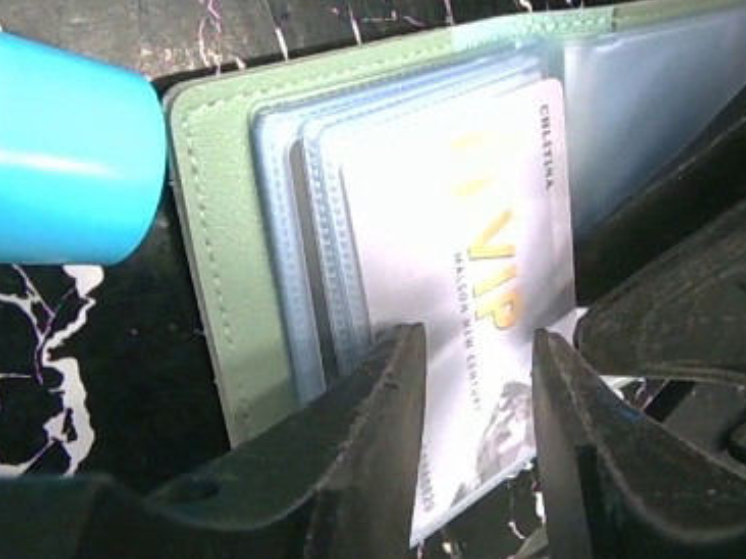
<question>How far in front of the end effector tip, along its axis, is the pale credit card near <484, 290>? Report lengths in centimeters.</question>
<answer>1.6 centimetres</answer>
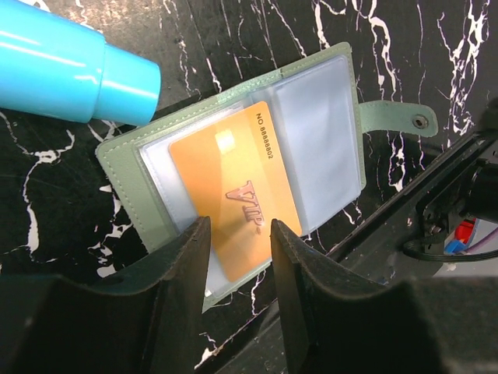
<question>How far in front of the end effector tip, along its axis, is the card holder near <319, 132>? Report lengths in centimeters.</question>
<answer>5.9 centimetres</answer>
